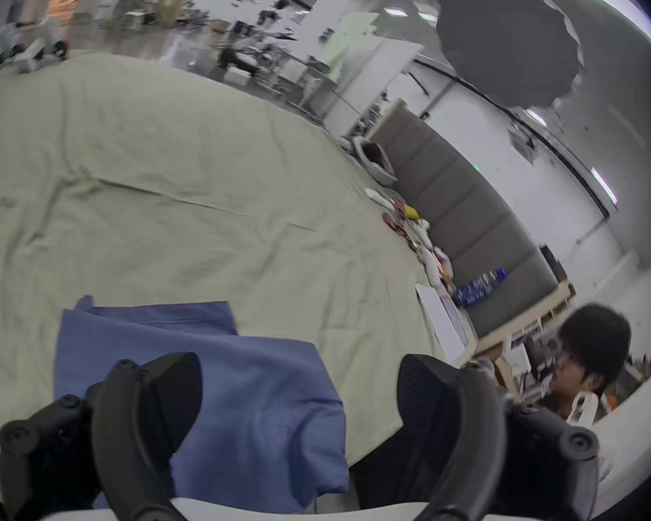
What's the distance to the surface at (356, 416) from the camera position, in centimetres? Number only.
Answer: 25.6
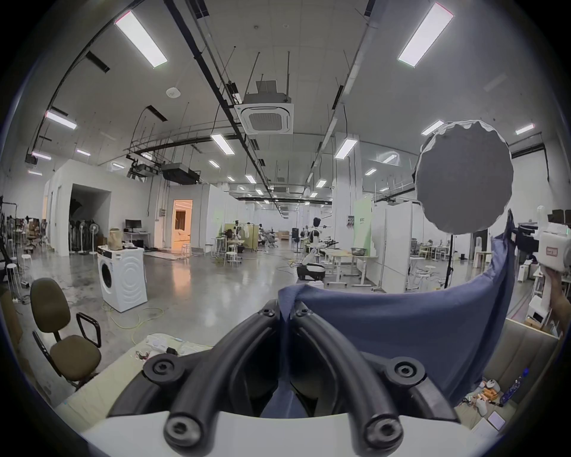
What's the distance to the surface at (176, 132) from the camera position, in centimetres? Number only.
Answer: 528.4
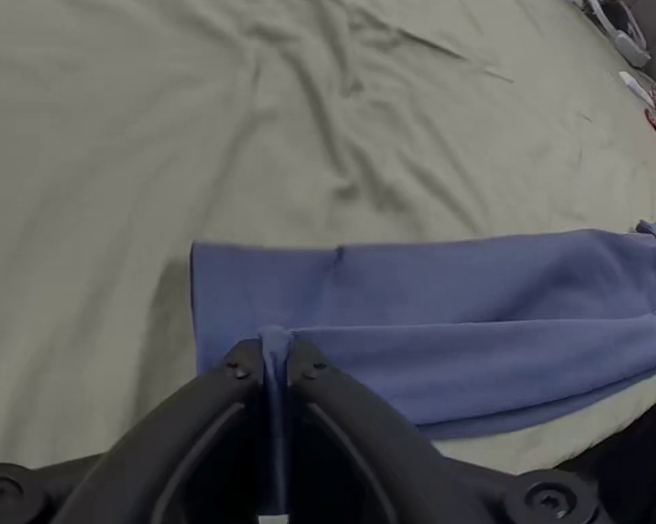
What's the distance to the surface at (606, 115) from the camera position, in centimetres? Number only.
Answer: 48.7
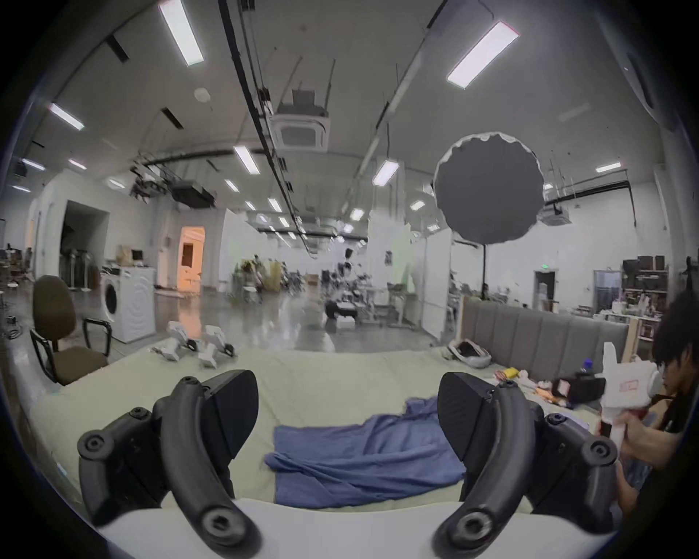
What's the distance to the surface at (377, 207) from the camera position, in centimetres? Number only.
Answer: 665.5
